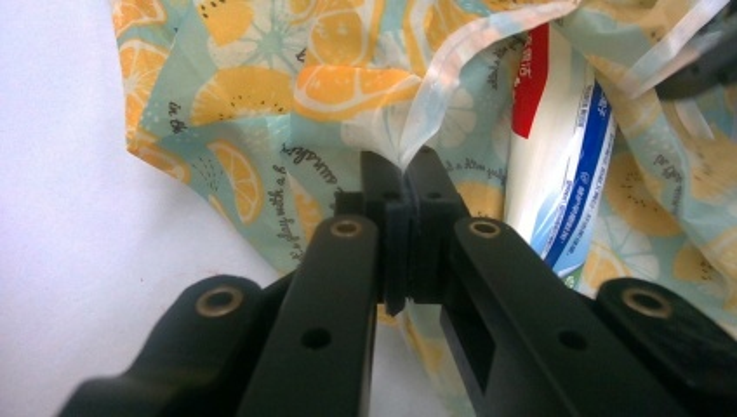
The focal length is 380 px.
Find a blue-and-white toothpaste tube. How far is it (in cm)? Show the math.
Location: (564, 127)
Endpoints: (511, 147), (608, 155)
Size in pixels = √((608 - 511)² + (155 - 147)²) = 97 px
Real size ≈ 3.7 cm
Depth = focal length · real size / size in pixels = 380 · 3.7 / 97 = 14.5 cm
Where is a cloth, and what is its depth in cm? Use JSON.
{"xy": [275, 84], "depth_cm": 12.9}
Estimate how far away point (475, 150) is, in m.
0.155
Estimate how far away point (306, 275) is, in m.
0.067
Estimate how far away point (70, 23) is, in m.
0.194
